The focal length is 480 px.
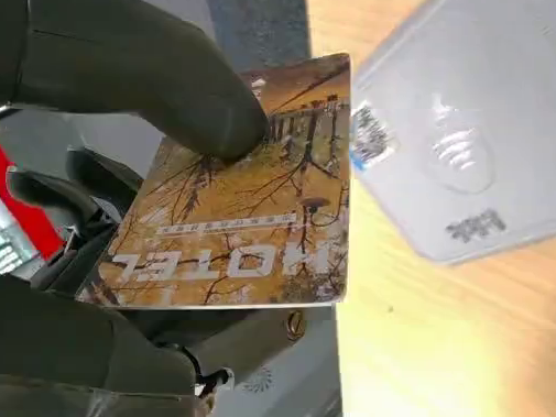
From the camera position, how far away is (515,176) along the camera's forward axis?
167 mm

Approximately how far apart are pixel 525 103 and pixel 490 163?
0.024 metres

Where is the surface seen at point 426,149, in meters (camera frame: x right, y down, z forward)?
(0.057, -0.023, 0.188)

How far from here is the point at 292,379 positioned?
138.8 cm

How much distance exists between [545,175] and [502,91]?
0.031 meters

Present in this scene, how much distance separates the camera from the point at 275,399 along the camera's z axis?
133.9 cm

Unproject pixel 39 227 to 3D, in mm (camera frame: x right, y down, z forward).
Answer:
(-431, 34, 840)

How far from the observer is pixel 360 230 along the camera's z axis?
0.277m

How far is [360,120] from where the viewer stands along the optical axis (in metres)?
0.206

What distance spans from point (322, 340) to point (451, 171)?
4.510 feet

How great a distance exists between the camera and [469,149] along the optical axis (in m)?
0.174

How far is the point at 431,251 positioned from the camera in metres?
0.211

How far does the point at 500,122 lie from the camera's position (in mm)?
162
